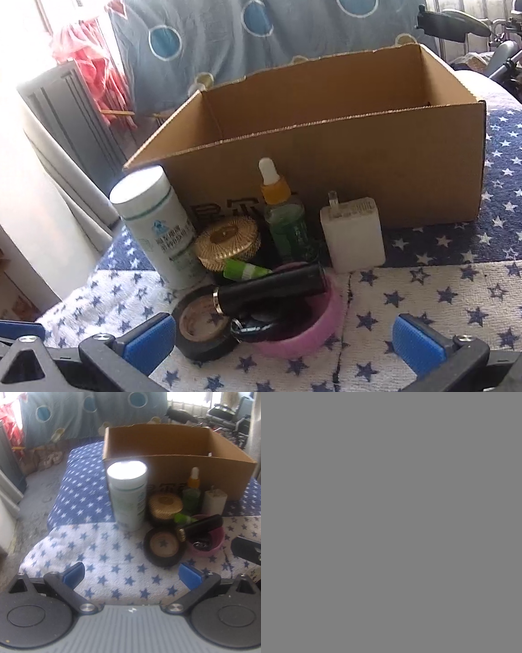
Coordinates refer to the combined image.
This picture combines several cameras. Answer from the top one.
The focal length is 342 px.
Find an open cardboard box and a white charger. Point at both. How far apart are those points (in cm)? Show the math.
Open cardboard box: pixel (368, 159), depth ≈ 26.0 cm
White charger: pixel (353, 234), depth ≈ 26.3 cm
Difference across the image ≈ 6.1 cm
Depth difference = 26.3 - 26.0 = 0.3 cm
Straight-line distance = √(difference across the image² + depth difference²) = √(6.1² + 0.3²) = 6.1 cm
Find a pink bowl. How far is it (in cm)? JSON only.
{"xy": [315, 331], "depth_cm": 22.6}
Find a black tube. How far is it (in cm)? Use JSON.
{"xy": [270, 288], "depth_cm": 24.1}
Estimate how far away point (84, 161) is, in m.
1.31
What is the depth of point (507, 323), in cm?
20.0
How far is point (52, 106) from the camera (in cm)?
112.9
